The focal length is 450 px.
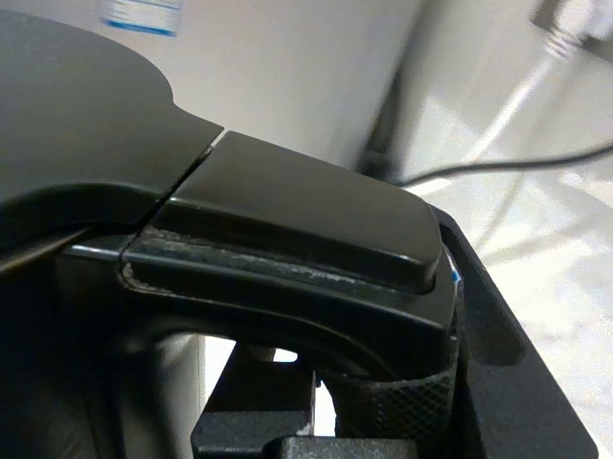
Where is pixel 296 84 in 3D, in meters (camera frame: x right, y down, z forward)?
(-0.008, -0.125, 0.393)

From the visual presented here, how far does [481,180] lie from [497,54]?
0.112 metres

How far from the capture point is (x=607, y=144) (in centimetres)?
31.2

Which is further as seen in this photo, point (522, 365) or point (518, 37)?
point (518, 37)

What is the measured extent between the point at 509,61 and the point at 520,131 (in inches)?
2.39

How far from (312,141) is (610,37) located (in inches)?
9.98

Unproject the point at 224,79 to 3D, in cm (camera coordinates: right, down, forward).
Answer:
(-6.4, -11.8, 36.3)

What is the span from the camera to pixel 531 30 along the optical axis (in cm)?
35.5

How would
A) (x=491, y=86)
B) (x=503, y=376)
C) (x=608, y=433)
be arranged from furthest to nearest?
(x=491, y=86)
(x=608, y=433)
(x=503, y=376)

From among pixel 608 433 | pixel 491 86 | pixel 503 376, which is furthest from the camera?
pixel 491 86

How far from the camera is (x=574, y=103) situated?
33.1 cm

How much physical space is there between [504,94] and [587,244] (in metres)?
0.147

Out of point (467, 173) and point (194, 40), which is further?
point (467, 173)

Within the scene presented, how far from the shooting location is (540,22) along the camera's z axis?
34.7 centimetres

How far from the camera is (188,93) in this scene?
0.359 m

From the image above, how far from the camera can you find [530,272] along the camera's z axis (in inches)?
14.91

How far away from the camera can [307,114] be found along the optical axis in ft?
1.371

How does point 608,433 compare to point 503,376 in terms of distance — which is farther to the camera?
point 608,433

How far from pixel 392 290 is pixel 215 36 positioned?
12.55 inches

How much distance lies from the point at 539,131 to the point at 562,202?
6.2 centimetres

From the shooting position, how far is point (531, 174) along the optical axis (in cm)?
37.1

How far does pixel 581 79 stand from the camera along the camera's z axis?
324 mm

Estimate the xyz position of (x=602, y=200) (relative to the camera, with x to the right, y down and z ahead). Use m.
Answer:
(0.219, -0.021, 0.319)
